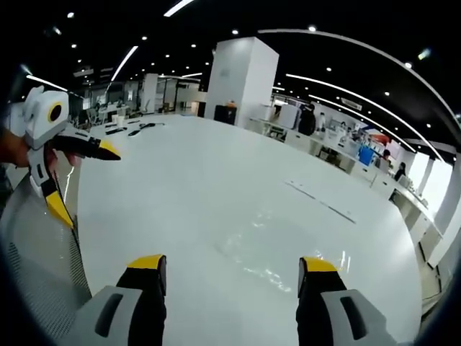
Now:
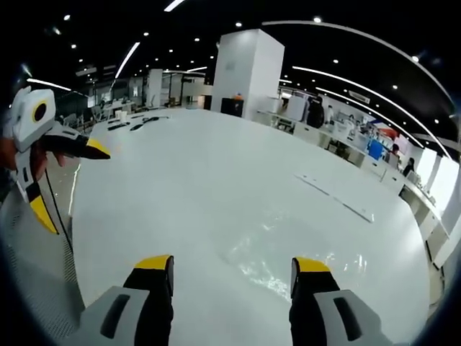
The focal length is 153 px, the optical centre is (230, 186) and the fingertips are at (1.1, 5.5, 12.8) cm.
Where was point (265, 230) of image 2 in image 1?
[255, 228]
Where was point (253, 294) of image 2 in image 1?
[247, 283]
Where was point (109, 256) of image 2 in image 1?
[114, 252]
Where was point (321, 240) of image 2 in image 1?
[307, 237]
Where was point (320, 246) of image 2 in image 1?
[307, 243]
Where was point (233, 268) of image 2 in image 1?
[227, 260]
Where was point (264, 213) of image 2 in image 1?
[255, 213]
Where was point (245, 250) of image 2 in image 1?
[238, 245]
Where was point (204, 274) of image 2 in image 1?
[201, 266]
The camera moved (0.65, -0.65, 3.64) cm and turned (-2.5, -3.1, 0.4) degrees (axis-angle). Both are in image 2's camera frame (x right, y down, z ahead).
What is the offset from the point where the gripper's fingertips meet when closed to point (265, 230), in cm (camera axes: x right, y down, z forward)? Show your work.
Same point in image 1: (255, 228)
Lens distortion: small
Without the rotation = (255, 228) rotated by (2.5, 3.1, -0.4) degrees = (264, 221)
Disparity in y = 221 - 230 = -9 px, too small to triangulate
Estimated depth ~ 26.7 cm
Right of the camera ~ 6.3 cm
Down from the camera ~ 8.0 cm
From the fingertips = (right, down, depth) - fingertips = (6.3, 8.0, 26.7) - (1.1, 5.5, 12.8) = (5.2, 2.5, 13.9) cm
If I closed now, would that point be between the fingertips? no
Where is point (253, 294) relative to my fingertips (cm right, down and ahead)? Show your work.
Same point in image 1: (247, 283)
Lens distortion: too large to triangulate
Estimated depth ~ 16.5 cm
Right of the camera ~ 3.0 cm
Down from the camera ~ 14.3 cm
From the fingertips = (right, down, depth) - fingertips = (3.0, 14.3, 16.5) - (1.1, 5.5, 12.8) = (1.9, 8.8, 3.7) cm
If I closed now, would that point be between the fingertips? no
